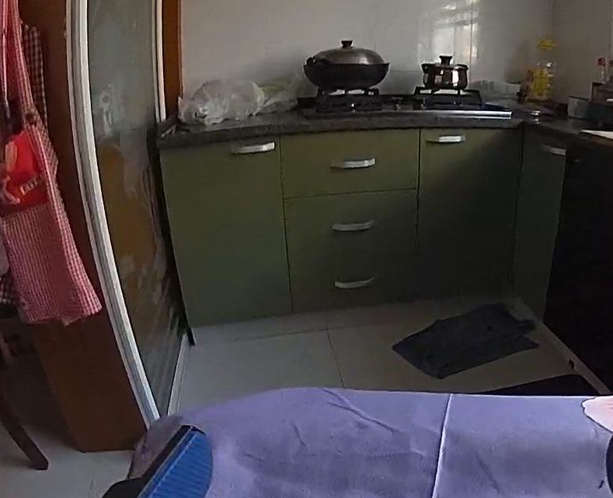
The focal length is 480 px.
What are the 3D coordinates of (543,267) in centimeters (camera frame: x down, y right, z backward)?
(5.4, 81.9, -152.1)

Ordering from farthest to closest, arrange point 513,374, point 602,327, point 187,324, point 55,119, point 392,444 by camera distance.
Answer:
1. point 187,324
2. point 513,374
3. point 602,327
4. point 55,119
5. point 392,444

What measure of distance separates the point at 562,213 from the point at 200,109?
4.218 ft

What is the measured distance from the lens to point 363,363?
1578 mm

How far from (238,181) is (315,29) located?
0.796 m

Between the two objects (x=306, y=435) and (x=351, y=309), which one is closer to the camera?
(x=306, y=435)

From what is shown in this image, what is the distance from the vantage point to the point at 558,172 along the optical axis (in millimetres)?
1372

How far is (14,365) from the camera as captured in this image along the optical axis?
171.7 centimetres

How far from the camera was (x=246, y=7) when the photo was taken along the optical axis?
1.817 m

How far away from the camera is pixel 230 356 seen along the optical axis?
1.686m

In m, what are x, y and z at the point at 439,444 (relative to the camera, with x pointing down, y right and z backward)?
(0.125, 0.082, -0.279)

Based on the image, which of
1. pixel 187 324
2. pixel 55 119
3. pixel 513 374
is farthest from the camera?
pixel 187 324

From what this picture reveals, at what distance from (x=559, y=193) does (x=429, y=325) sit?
699 millimetres

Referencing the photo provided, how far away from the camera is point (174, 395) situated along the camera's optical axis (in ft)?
4.805

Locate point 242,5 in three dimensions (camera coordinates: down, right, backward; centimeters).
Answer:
(-101.0, -30.8, -181.3)

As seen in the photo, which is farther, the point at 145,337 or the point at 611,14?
the point at 611,14

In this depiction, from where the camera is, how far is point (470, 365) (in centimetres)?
149.9

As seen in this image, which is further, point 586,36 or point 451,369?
point 586,36

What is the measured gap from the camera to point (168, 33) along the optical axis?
169.0 cm

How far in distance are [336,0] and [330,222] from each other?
38.50 inches

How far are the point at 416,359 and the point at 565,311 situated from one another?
1.749 ft

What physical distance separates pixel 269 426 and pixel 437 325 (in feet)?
5.040

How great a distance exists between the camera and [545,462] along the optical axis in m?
0.256
